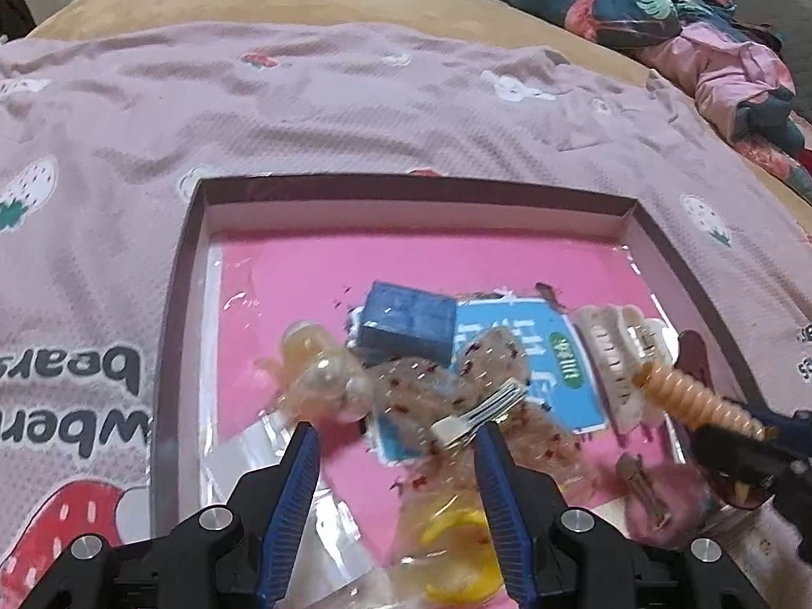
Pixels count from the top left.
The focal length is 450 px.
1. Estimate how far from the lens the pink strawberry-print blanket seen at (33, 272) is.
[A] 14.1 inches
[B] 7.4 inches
[B]
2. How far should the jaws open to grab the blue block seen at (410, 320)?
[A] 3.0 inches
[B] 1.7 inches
[B]
